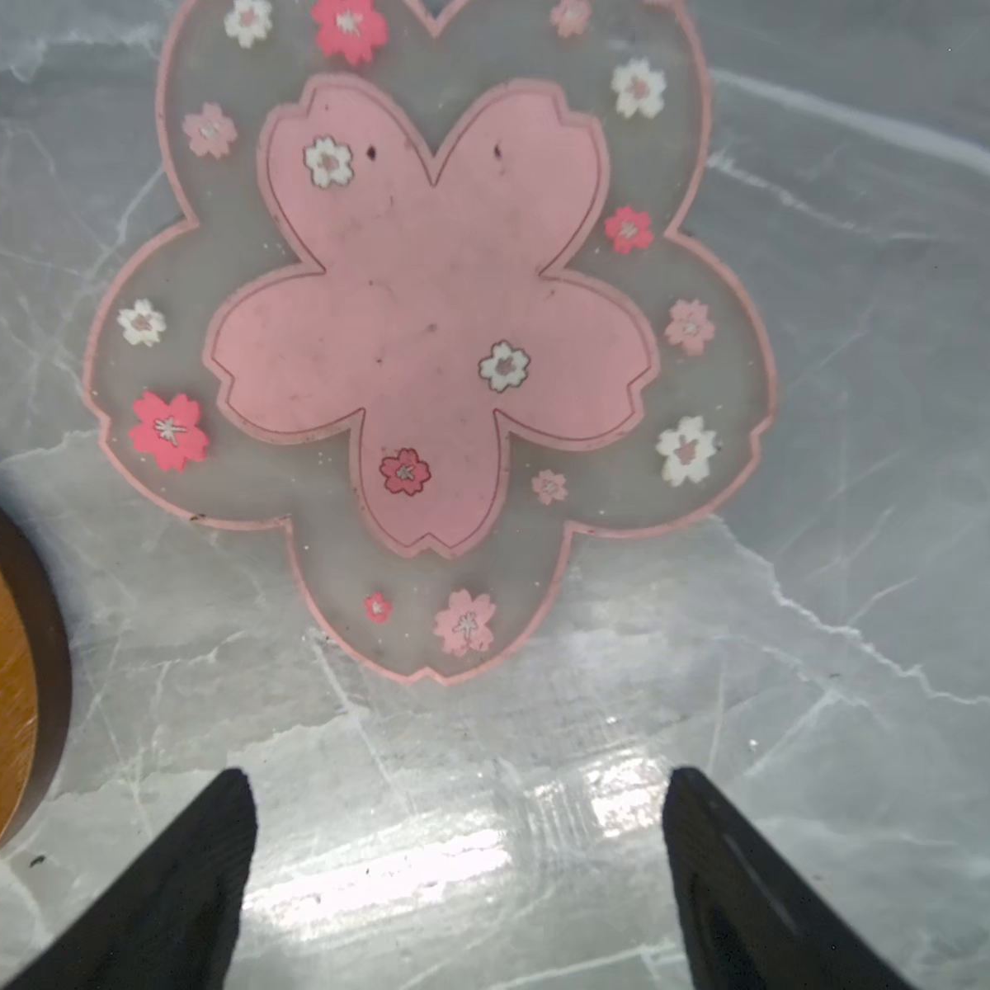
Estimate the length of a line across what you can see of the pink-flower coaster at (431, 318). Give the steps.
Real size ≈ 15.7 cm
Edge pixels: (92, 340), (766, 340)
Size in the image = 766 − 92 = 674 px
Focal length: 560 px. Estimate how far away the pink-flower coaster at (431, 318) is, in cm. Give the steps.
Depth = focal length × real size ÷ size in the image = 560 × 15.7 ÷ 674 = 13.0 cm
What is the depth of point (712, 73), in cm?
12.4
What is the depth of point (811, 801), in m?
0.14
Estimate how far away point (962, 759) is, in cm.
13.9
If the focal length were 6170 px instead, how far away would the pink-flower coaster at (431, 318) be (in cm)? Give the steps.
Depth = focal length × real size ÷ size in the image = 6170 × 15.7 ÷ 674 = 143.7 cm
